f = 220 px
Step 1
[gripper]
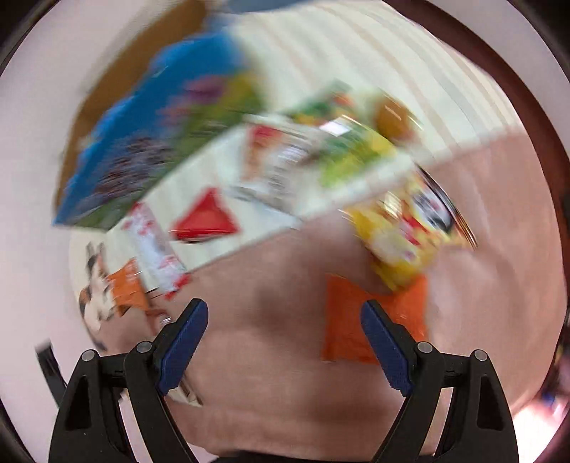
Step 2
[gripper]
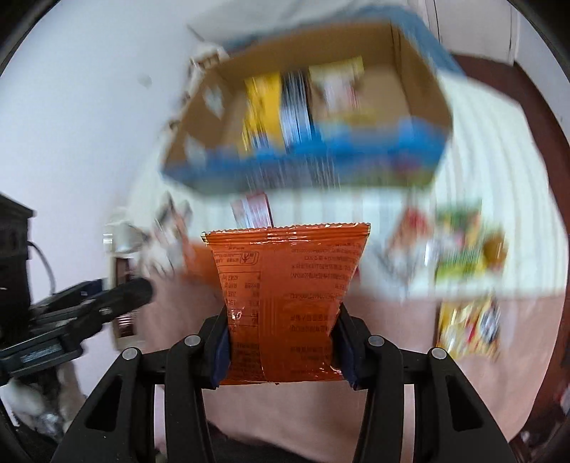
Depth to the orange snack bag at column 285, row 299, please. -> 0.089 meters
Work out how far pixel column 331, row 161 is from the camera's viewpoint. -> 0.193 meters
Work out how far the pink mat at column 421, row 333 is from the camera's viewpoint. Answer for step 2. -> 0.203 meters
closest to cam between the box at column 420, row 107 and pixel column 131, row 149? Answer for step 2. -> The box at column 420, row 107
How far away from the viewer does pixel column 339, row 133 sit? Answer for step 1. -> 0.176 meters
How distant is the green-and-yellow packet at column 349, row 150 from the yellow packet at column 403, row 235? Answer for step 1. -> 0.084 meters
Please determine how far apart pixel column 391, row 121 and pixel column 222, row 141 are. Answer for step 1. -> 0.170 meters
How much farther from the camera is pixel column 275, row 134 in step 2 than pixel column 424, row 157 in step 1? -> 0.144 meters
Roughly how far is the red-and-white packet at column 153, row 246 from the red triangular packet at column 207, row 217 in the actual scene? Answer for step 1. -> 0.113 meters
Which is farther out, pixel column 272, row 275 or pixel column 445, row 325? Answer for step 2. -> Pixel column 445, row 325
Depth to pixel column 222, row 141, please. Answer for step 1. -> 0.215 meters
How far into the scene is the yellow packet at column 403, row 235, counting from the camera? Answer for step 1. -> 0.150 meters
